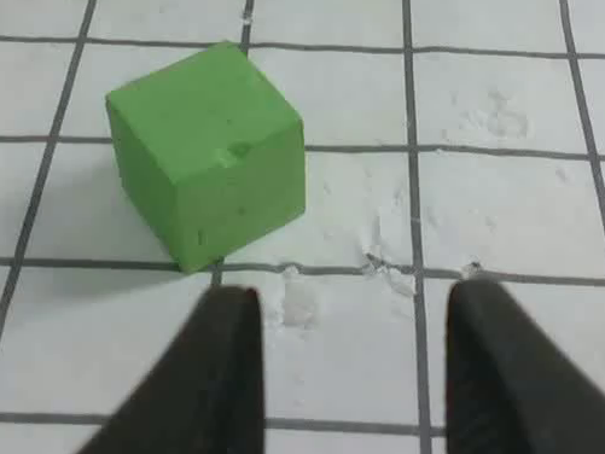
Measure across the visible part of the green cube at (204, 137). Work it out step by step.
True size ≈ 4.8 cm
Endpoints: (168, 65), (255, 240)
Size in the image = √((255 - 168)² + (240 - 65)²) = 195 px
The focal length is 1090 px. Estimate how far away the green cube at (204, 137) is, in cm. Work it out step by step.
Depth = focal length · true size / size in the image = 1090 · 4.8 / 195 = 26.8 cm
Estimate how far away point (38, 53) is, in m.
0.326
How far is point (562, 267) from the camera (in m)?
0.270
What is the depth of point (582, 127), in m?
0.305
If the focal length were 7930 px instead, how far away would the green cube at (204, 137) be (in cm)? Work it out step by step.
Depth = focal length · true size / size in the image = 7930 · 4.8 / 195 = 195.2 cm
